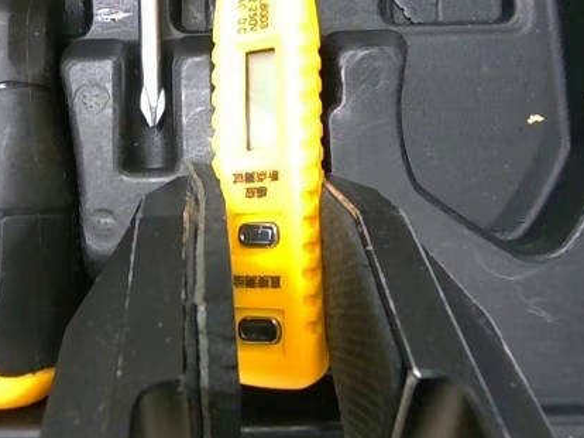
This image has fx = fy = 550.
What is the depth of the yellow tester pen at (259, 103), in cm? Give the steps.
True span ≈ 1.9 cm
Edge pixels: (214, 105), (321, 102)
Apparent span = √((321 - 214)² + (105 - 102)²) = 107 px
Depth = focal length × true span / apparent span = 550 × 1.9 / 107 = 9.8 cm
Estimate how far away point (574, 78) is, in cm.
10.6
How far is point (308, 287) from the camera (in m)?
0.09
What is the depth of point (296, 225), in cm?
8.8
